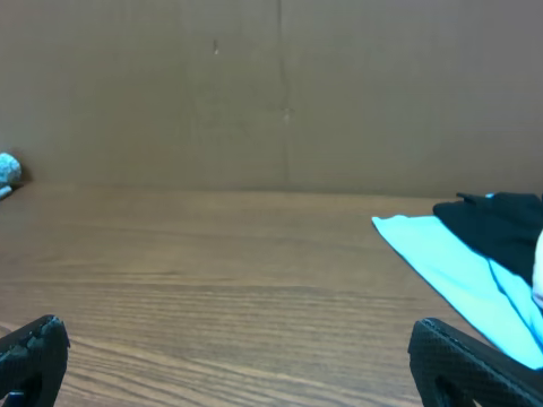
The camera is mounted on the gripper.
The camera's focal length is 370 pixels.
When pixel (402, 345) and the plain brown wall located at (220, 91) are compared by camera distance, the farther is the plain brown wall located at (220, 91).
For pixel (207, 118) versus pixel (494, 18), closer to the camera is pixel (494, 18).
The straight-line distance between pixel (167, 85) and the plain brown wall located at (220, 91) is 90 millimetres.
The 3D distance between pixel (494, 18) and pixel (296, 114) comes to 280 millimetres.
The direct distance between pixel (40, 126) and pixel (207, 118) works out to 350 millimetres.
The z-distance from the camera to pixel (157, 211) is 597 millimetres.
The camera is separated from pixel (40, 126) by 674 millimetres.
